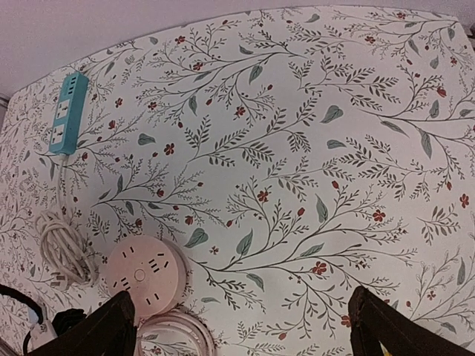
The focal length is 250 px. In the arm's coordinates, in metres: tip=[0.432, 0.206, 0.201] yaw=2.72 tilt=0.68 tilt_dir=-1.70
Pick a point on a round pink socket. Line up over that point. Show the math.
Round pink socket: at (145, 267)
Spot straight below the gripper: (280, 257)
Error right in the image ~ -0.155 m
Error up in the image ~ -0.013 m
Image right, in the arm's axes = (cos(yaw), sin(yaw)) = (cos(2.72), sin(2.72)) = (-0.912, 0.409)
Image up, in the arm's axes = (-sin(yaw), cos(yaw)) = (-0.409, -0.912)
Move = error right * image right + error up * image up = -0.155 * (-0.912, 0.409) + (-0.013) * (-0.409, -0.912) = (0.147, -0.052) m
New position = tip + move = (0.432, 0.206) + (0.147, -0.052) = (0.579, 0.154) m
Length of the move = sqrt(0.147**2 + (-0.052)**2) = 0.156 m
Lined up to begin with (within 0.02 m)? 0.156 >= 0.02, so no
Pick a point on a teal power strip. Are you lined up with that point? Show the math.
Teal power strip: at (67, 120)
Spot straight below the gripper: (280, 257)
Error right in the image ~ -0.342 m
Error up in the image ~ 0.212 m
Image right, in the arm's axes = (cos(yaw), sin(yaw)) = (cos(2.72), sin(2.72)) = (-0.912, 0.409)
Image up, in the arm's axes = (-sin(yaw), cos(yaw)) = (-0.409, -0.912)
Move = error right * image right + error up * image up = -0.342 * (-0.912, 0.409) + 0.212 * (-0.409, -0.912) = (0.225, -0.333) m
New position = tip + move = (0.432, 0.206) + (0.225, -0.333) = (0.657, -0.127) m
Length of the move = sqrt(0.225**2 + (-0.333)**2) = 0.402 m
Lined up (within 0.02 m)? 0.402 >= 0.02, so no
